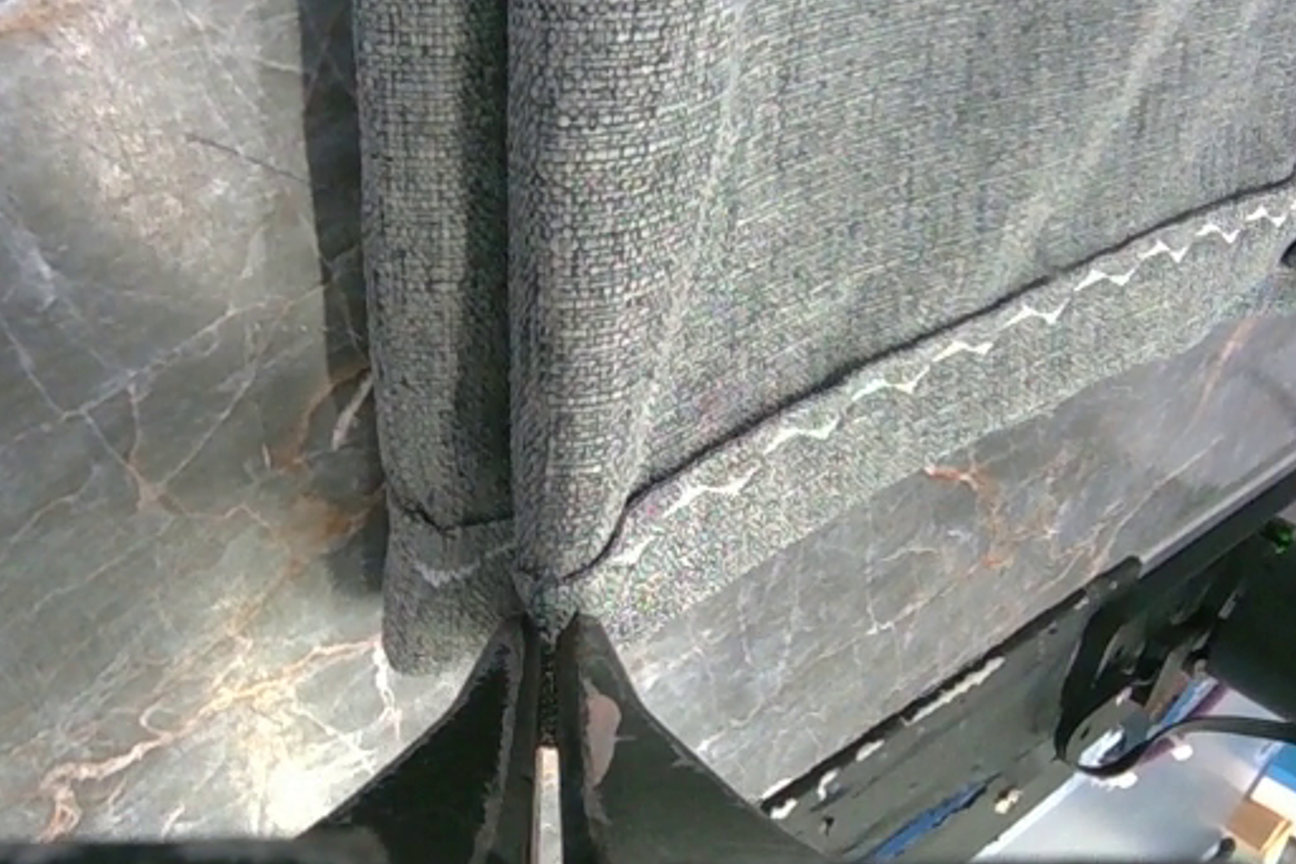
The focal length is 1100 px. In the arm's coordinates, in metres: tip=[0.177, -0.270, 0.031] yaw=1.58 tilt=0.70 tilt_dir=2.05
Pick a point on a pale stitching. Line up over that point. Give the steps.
Pale stitching: pixel (706, 488)
Going straight down, the gripper lands at: (504, 601)
Offset right in the image ≈ 0.041 m
Offset up in the image ≈ 0.002 m
Image right, in the arm's axes = (cos(yaw), sin(yaw)) = (cos(1.58), sin(1.58)) = (-0.009, 1.000)
Image up, in the arm's axes = (-sin(yaw), cos(yaw)) = (-1.000, -0.009)
Move = offset right × image right + offset up × image up = 0.041 × (-0.009, 1.000) + 0.002 × (-1.000, -0.009) = (-0.002, 0.041) m
Goal = tip + move = (0.177, -0.270) + (-0.002, 0.041) = (0.175, -0.229) m
Distance to move = √((-0.002)² + 0.041²) = 0.041 m
Lined up to begin with (within 0.02 m)? 0.041 ≥ 0.02, so no
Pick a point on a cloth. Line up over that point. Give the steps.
Cloth: pixel (847, 165)
Going straight down, the gripper lands at: (504, 601)
Offset right in the image ≈ 0.071 m
Offset up in the image ≈ 0.047 m
Image right, in the arm's axes = (cos(yaw), sin(yaw)) = (cos(1.58), sin(1.58)) = (-0.009, 1.000)
Image up, in the arm's axes = (-sin(yaw), cos(yaw)) = (-1.000, -0.009)
Move = offset right × image right + offset up × image up = 0.071 × (-0.009, 1.000) + 0.047 × (-1.000, -0.009) = (-0.048, 0.071) m
Goal = tip + move = (0.177, -0.270) + (-0.048, 0.071) = (0.129, -0.199) m
Distance to move = √((-0.048)² + 0.071²) = 0.086 m
Lined up to begin with (within 0.02 m)? 0.086 ≥ 0.02, so no
